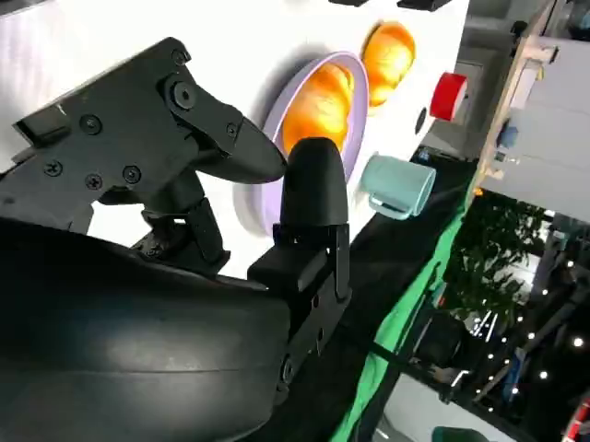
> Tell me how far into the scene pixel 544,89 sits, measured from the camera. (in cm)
~193 cm.
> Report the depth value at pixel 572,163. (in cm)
~212 cm.
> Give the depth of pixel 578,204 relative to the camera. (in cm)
~229 cm.
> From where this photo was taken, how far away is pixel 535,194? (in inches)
~94 in.
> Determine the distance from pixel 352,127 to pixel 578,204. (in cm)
~255 cm.
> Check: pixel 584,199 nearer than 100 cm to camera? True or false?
False.
